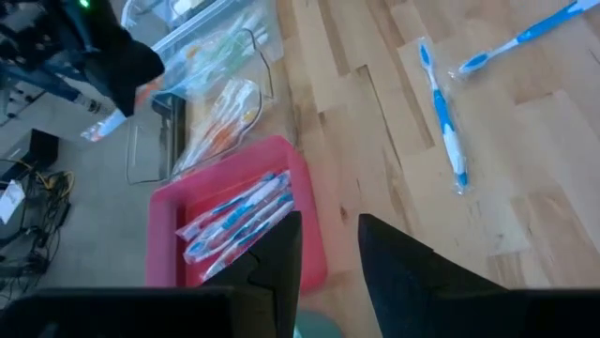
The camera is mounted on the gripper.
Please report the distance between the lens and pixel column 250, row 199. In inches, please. 16.8 in
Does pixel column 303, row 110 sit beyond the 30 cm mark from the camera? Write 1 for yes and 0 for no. 1
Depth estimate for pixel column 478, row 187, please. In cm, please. 31.4 cm
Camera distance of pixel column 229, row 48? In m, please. 0.542 m
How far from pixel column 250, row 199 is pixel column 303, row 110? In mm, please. 155 mm
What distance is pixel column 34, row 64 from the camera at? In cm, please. 27.6 cm
